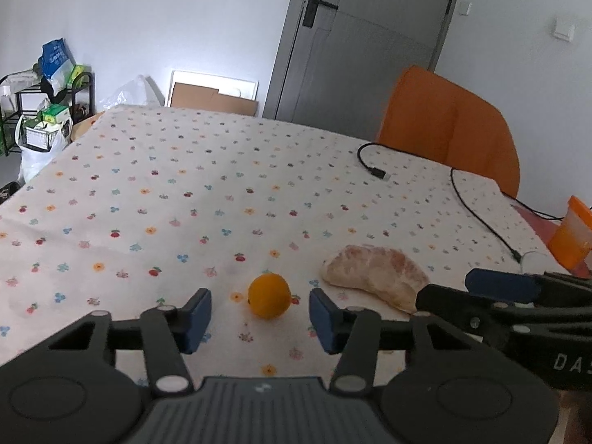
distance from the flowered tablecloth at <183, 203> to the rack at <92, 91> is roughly one hundred seventy centimetres
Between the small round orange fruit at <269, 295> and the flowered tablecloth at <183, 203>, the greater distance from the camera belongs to the flowered tablecloth.
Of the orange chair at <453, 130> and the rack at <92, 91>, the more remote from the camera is the rack.
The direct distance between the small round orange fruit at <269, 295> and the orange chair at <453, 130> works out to seventy-five centimetres.
